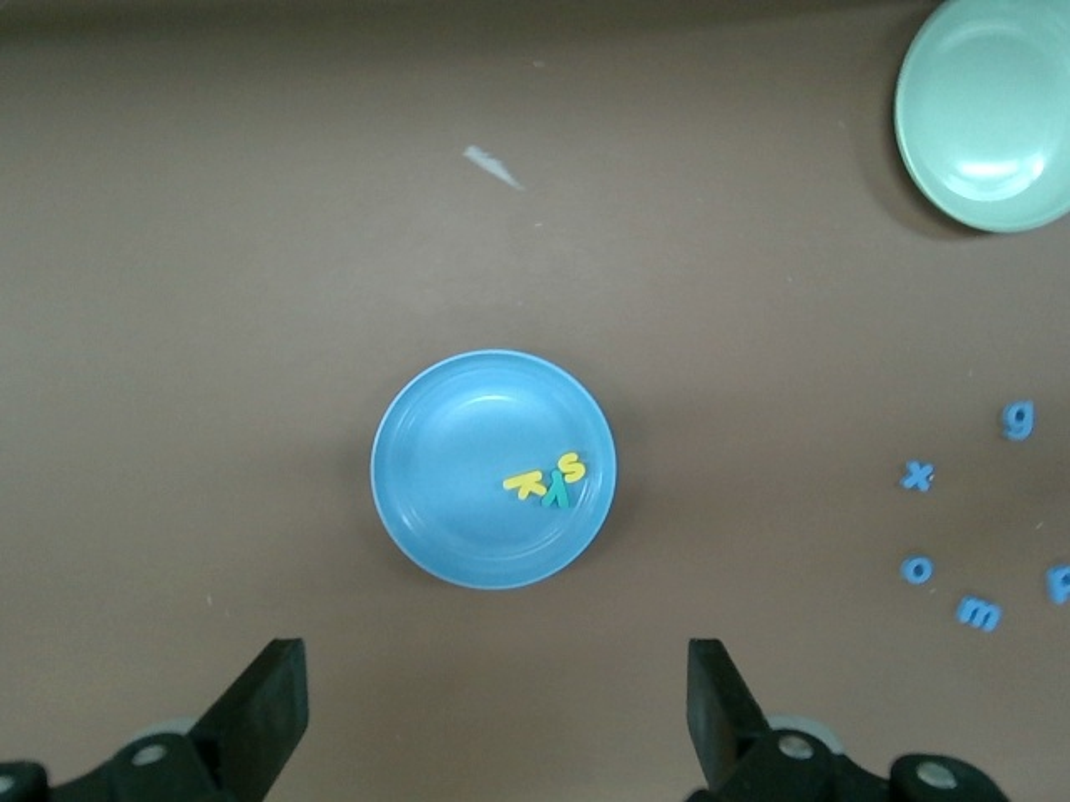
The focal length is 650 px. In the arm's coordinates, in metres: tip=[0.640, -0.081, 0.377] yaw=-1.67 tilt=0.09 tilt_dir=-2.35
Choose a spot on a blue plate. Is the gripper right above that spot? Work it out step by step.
Blue plate: at (492, 451)
Spot straight below the gripper: (496, 418)
Error right in the image ≈ -0.003 m
Error up in the image ≈ -0.027 m
Image right, in the arm's axes = (cos(yaw), sin(yaw)) = (cos(-1.67), sin(-1.67)) = (-0.099, -0.995)
Image up, in the arm's axes = (-sin(yaw), cos(yaw)) = (0.995, -0.099)
Move = error right × image right + error up × image up = -0.003 × (-0.099, -0.995) + (-0.027) × (0.995, -0.099) = (-0.027, 0.006) m
Target = tip + move = (0.640, -0.081) + (-0.027, 0.006) = (0.613, -0.075) m
Length of the move = √((-0.027)² + 0.006²) = 0.028 m
Lined up (within 0.02 m)? 0.028 ≥ 0.02, so no
